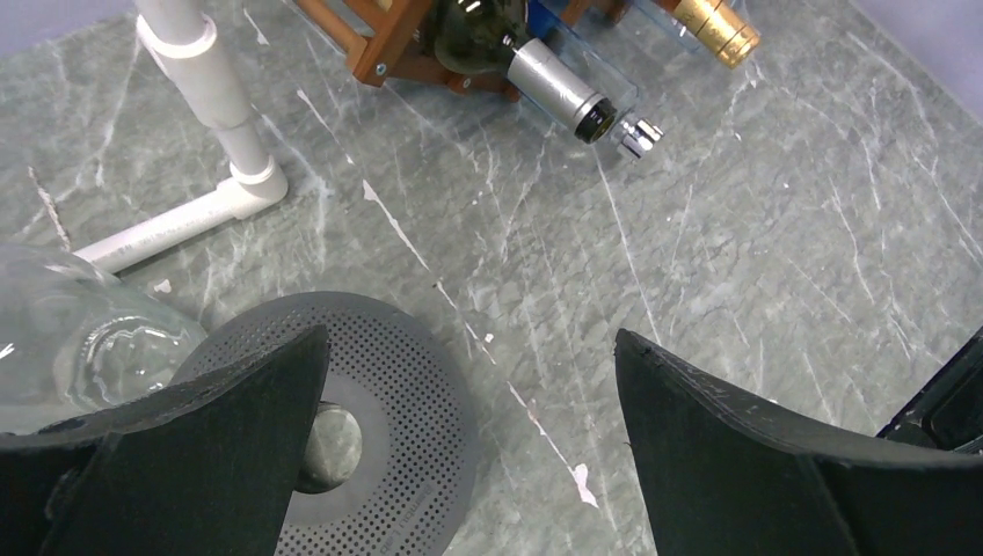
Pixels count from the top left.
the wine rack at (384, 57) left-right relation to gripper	left
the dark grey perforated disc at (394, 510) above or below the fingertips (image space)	below
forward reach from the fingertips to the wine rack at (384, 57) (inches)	8
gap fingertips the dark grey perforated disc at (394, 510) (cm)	20
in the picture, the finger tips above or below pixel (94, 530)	above
